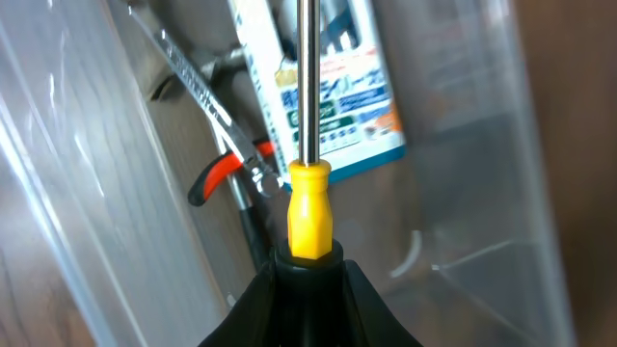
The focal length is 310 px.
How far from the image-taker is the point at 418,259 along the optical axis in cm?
23.8

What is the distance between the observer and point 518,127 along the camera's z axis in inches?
9.15

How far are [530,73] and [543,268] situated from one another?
0.509ft

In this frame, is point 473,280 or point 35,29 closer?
point 35,29

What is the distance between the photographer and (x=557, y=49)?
228 mm

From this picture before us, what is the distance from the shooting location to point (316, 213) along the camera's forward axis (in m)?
0.079

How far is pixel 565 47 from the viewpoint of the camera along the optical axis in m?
0.228

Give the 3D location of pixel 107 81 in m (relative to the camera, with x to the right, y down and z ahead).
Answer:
(-0.126, -0.058, 0.197)

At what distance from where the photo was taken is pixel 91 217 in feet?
0.681

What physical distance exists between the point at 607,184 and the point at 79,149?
39.2 cm

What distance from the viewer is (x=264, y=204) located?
219 millimetres

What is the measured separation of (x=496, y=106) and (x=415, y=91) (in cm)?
6.4

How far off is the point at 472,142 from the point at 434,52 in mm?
71

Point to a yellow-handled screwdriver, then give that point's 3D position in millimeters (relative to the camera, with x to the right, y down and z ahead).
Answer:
[308, 212], at (1, 10, 79)

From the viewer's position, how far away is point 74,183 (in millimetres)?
204

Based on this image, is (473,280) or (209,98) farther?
(473,280)

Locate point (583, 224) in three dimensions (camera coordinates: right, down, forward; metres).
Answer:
(0.225, 0.042, 0.251)
